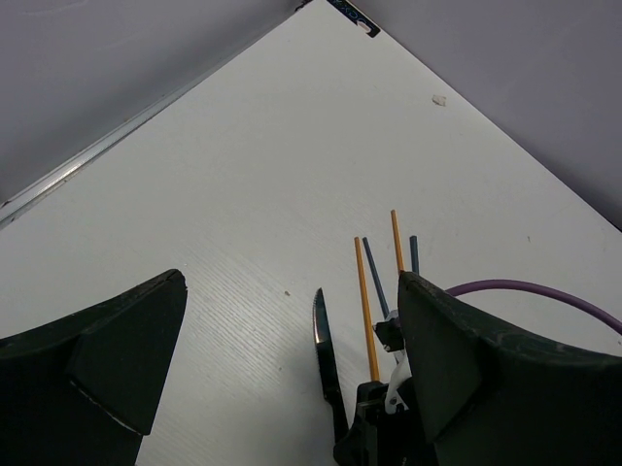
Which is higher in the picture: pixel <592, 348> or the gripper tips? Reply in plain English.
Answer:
In the picture, the gripper tips appear higher than pixel <592, 348>.
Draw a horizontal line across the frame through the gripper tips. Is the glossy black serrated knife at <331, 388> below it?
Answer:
Yes.
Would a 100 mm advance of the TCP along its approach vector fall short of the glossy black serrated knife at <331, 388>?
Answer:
no
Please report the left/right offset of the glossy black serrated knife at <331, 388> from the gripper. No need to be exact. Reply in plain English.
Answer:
The lateral shift required before the jaws line up with the glossy black serrated knife at <331, 388> is 3 cm right.
